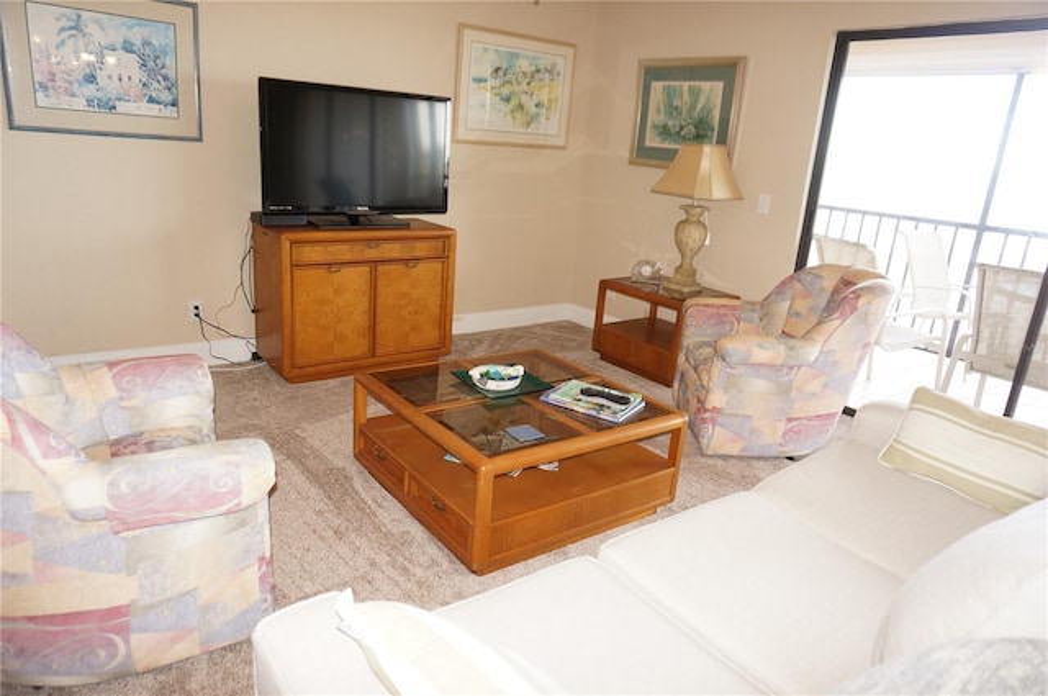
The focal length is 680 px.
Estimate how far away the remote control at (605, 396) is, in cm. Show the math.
Edges: (580, 389), (630, 402)
True size parallel to the image plane ≈ 20.7 cm
Size in the image = sqrt((630 - 580)^2 + (402 - 389)^2) = 52 px
Distance from the camera = focal length * true size / size in the image = 680 * 20.7 / 52 = 270.7 cm
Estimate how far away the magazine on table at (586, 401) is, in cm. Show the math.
Edges: (546, 390), (640, 411)
True size parallel to the image plane ≈ 37.4 cm
Size in the image = sqrt((640 - 546)^2 + (411 - 390)^2) = 96 px
Distance from the camera = focal length * true size / size in the image = 680 * 37.4 / 96 = 264.9 cm
